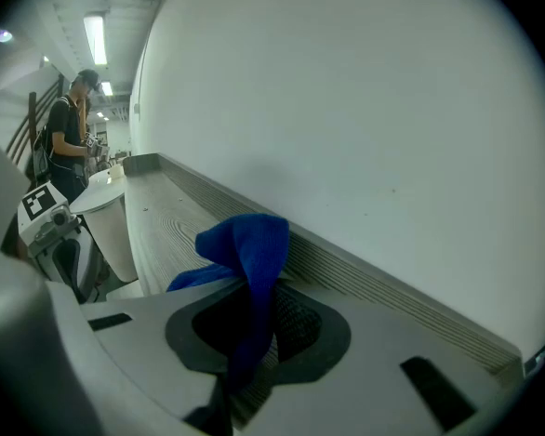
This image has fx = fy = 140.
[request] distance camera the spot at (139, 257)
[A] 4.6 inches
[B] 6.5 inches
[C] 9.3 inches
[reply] [A]
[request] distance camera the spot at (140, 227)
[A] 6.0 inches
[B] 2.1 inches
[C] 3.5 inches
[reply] [A]
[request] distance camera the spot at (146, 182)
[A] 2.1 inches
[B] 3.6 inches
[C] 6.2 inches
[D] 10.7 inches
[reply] [D]
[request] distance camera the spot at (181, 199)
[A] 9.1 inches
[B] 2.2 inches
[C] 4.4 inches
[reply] [A]
